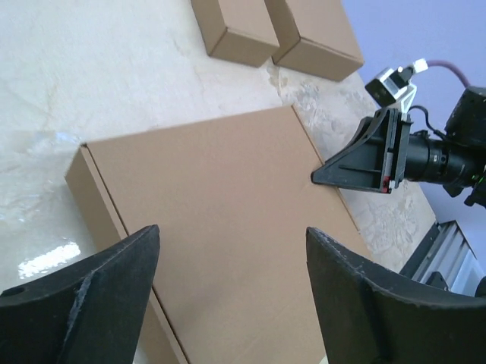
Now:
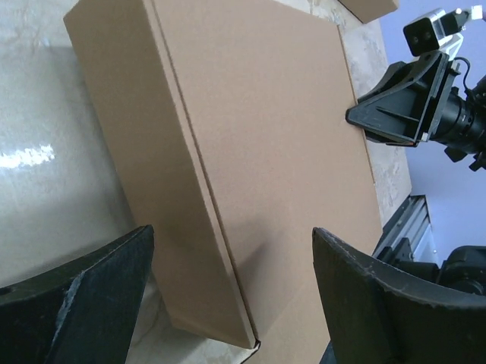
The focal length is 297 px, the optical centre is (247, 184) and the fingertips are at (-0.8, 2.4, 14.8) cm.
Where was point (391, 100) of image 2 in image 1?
[352, 157]
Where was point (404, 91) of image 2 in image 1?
[363, 147]
